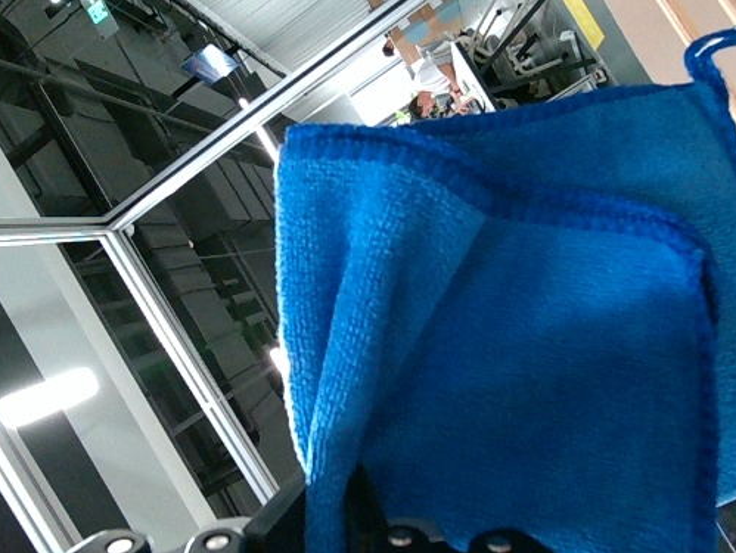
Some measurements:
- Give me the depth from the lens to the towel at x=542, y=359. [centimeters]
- 14 centimeters from the camera.
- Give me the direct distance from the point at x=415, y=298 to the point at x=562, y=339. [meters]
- Around 0.04 meters.
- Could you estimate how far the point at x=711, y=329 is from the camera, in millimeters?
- Roughly 142 millimeters from the viewpoint.
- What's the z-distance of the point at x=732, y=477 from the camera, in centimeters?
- Around 15 centimeters.
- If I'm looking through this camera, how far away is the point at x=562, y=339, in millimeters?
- It's roughly 143 millimeters from the lens.
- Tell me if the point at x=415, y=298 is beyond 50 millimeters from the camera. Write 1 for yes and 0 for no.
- 1
